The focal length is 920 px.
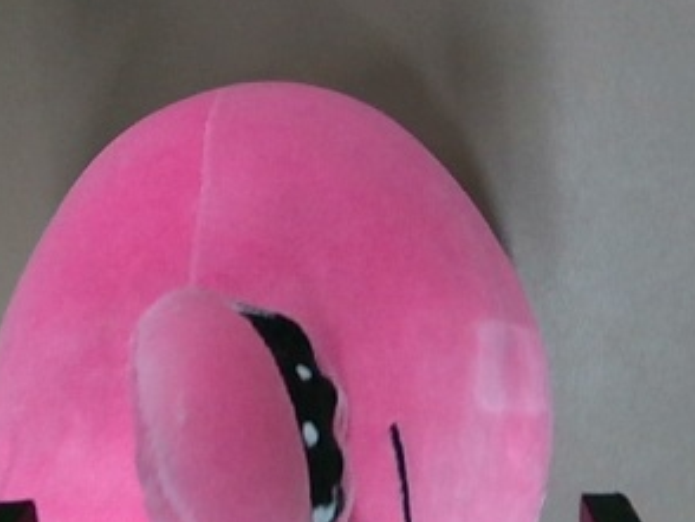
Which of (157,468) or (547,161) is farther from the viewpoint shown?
(547,161)

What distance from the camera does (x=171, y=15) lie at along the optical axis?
31.8cm

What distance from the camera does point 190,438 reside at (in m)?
0.157

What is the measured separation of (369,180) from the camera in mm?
228

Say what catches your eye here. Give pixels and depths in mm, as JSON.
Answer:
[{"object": "toy", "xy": [261, 390], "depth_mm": 166}]

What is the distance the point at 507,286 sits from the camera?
25.6 centimetres

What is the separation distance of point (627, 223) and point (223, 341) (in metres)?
0.187

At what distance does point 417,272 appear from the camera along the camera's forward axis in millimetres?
221

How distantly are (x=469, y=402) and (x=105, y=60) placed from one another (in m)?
0.184

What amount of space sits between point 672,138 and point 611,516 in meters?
0.195

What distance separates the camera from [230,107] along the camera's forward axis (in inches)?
9.43

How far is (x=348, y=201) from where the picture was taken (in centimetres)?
22.1

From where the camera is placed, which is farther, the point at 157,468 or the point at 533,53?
the point at 533,53

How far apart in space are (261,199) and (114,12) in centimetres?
14.2

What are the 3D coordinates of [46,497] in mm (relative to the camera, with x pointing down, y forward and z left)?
(50, 199, 64)

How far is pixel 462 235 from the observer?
24.2 centimetres

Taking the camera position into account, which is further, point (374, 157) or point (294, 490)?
point (374, 157)

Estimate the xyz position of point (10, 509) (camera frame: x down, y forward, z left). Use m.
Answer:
(0.038, 0.147, 0.052)
